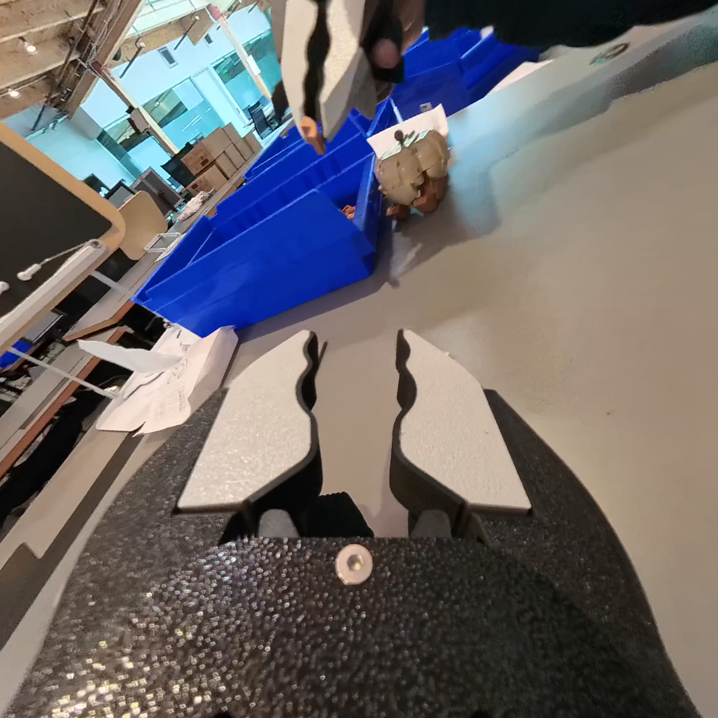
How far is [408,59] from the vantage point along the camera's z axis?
2.068 ft

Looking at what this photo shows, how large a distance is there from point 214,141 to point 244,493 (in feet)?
9.639

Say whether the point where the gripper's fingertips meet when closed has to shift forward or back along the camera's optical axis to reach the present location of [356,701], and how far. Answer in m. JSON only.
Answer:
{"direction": "back", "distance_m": 0.106}

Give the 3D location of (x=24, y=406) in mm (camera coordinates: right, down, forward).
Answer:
(-1604, 227, 1443)

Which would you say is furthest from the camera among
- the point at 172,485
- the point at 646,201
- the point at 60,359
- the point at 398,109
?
the point at 60,359

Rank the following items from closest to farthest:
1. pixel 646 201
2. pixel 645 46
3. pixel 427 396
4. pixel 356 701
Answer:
1. pixel 356 701
2. pixel 427 396
3. pixel 646 201
4. pixel 645 46

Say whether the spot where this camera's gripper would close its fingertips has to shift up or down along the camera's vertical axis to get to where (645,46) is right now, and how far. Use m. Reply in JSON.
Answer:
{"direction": "up", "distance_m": 0.312}

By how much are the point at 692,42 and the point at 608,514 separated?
43.4 centimetres

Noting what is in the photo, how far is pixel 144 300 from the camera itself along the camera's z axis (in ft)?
1.219

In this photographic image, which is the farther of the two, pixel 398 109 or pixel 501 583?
pixel 398 109

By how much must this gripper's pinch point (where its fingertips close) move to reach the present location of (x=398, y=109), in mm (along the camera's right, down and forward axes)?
(96, -597, 590)

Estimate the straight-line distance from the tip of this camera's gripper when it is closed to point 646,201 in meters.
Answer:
0.222

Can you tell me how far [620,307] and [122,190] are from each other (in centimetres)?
293.3

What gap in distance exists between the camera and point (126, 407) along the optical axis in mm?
433

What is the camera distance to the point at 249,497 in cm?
6.2

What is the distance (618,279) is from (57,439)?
196.6cm

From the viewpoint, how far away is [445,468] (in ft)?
0.225

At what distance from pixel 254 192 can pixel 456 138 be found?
299 mm

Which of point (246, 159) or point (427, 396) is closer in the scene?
point (427, 396)

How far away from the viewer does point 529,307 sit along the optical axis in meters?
0.198

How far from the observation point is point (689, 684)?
9.1 cm

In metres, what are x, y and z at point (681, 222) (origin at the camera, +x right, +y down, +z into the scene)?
(0.192, -0.081, 0.179)

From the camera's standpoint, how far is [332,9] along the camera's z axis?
8.00 inches

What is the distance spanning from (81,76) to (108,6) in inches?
46.45

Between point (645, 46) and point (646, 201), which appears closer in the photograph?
point (646, 201)

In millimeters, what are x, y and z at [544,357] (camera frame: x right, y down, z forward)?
(107, -1, 174)

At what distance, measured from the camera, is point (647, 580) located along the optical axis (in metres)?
0.107
